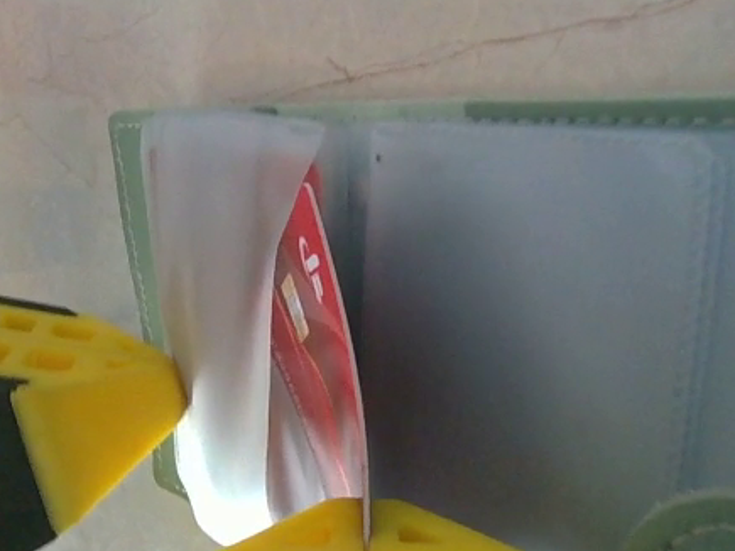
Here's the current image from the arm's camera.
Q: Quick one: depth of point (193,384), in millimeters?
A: The depth is 152 millimeters.
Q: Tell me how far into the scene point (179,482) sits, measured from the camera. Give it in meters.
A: 0.187 meters, roughly.
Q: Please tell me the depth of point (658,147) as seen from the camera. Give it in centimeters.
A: 8.2 centimeters, roughly.
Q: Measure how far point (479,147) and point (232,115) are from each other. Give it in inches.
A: Close to 2.3 inches.
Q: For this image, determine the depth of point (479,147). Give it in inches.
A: The depth is 3.9 inches.
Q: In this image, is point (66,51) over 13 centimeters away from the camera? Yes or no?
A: yes
